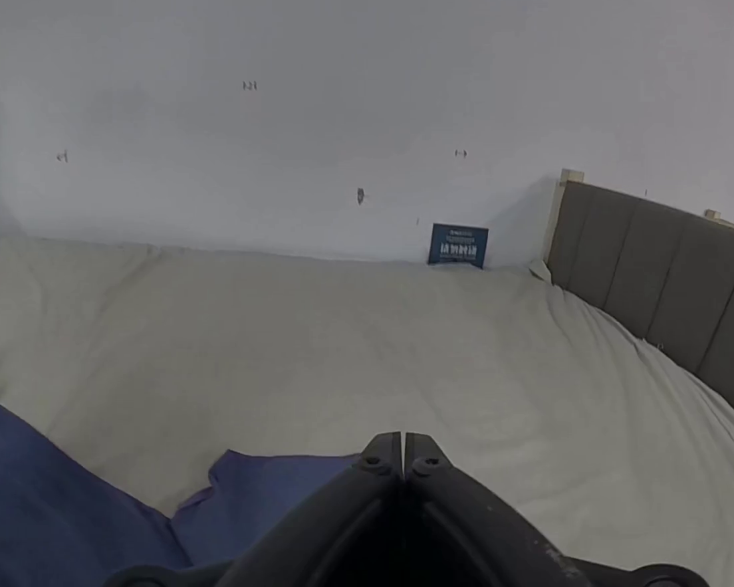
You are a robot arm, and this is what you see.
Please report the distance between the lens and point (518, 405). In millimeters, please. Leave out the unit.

474

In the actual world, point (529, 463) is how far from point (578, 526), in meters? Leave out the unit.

0.098

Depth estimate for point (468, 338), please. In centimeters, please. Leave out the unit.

64.8

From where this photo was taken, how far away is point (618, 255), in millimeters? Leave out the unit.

710

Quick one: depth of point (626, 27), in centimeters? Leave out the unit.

83.9

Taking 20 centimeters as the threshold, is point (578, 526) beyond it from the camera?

Yes

